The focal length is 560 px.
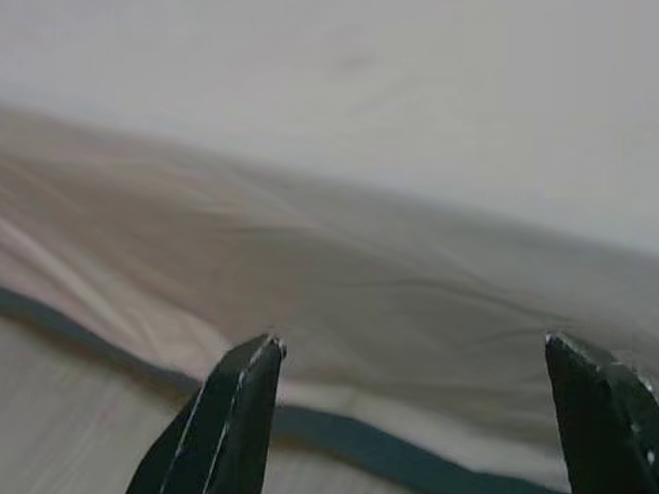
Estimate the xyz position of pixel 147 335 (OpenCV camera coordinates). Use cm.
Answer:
(-16.2, 8.0, 50.7)

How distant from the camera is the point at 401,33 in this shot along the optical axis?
401 mm

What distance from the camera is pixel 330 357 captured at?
0.40 metres

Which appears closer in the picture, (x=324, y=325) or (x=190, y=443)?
(x=190, y=443)

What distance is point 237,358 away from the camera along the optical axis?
0.314 ft

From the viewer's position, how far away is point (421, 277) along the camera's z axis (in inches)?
12.04

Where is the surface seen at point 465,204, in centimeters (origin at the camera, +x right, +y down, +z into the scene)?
(7.0, -2.2, 28.3)

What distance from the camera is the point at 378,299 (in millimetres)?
334

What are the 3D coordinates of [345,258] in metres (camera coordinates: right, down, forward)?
(0.010, 0.007, 0.329)

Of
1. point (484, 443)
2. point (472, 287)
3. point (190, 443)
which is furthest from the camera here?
point (484, 443)

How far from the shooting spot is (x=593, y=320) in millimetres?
261

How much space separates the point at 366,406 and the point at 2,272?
1.354 feet

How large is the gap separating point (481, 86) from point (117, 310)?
36.7 cm

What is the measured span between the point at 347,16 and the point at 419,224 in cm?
21.7

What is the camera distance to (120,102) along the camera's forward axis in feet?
1.32

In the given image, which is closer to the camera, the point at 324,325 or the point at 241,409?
the point at 241,409

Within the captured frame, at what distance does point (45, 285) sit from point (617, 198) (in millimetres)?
512

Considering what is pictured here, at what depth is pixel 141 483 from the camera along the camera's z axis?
7.2 cm

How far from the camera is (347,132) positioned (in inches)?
13.21

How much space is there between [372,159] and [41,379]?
70.7cm

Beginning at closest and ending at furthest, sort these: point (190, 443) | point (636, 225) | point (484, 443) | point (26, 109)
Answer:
point (190, 443) < point (636, 225) < point (484, 443) < point (26, 109)

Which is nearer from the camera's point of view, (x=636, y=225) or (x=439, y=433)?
(x=636, y=225)

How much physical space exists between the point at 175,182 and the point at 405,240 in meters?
0.17
